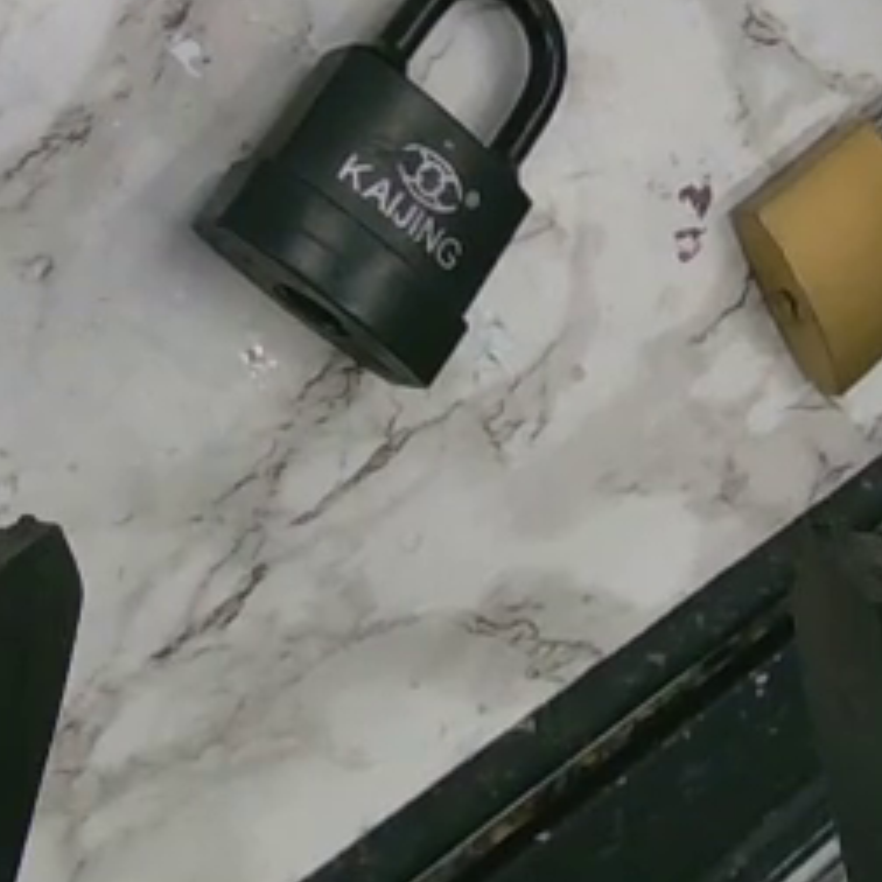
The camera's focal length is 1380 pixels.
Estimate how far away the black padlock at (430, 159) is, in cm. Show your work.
True size ≈ 5.3 cm
Edge pixels: (314, 72), (518, 226)
Apparent size = sqrt((518 - 314)^2 + (226 - 72)^2) = 256 px
Depth = focal length * true size / apparent size = 1380 * 5.3 / 256 = 28.6 cm
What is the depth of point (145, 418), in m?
0.280
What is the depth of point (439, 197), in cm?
27.7
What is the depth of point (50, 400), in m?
0.271
